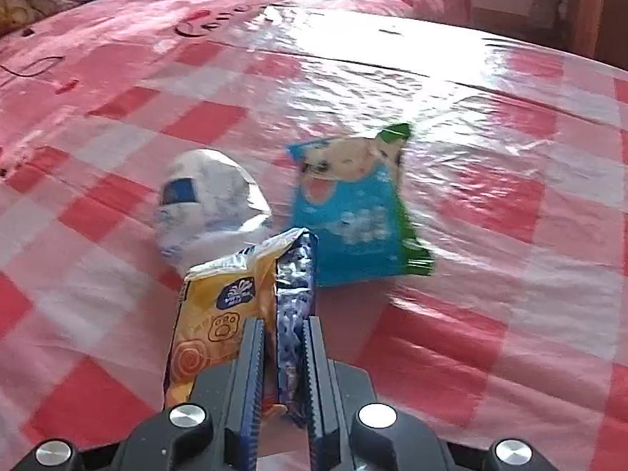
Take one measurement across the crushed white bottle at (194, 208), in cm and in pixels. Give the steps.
Actual size ≈ 6.2 cm
Opposite edges: (154, 226), (256, 183)
Size in the image = √((256 - 154)² + (226 - 183)²) = 111 px
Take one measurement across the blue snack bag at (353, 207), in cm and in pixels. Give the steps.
Actual size ≈ 5.5 cm
Opposite edges: (290, 218), (402, 200)
Size in the image = √((402 - 290)² + (218 - 200)²) = 113 px
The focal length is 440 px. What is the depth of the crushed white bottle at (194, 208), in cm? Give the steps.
Distance = focal length · actual size / size in the image = 440 · 6.2 / 111 = 24.6 cm
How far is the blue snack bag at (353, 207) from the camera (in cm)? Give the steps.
Distance = focal length · actual size / size in the image = 440 · 5.5 / 113 = 21.4 cm
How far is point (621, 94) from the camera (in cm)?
31.2
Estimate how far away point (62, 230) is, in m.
0.27
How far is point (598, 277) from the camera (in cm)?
18.7
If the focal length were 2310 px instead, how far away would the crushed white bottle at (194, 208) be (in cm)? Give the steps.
Distance = focal length · actual size / size in the image = 2310 · 6.2 / 111 = 129.0 cm
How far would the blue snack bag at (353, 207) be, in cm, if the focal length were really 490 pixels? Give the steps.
Distance = focal length · actual size / size in the image = 490 · 5.5 / 113 = 23.8 cm
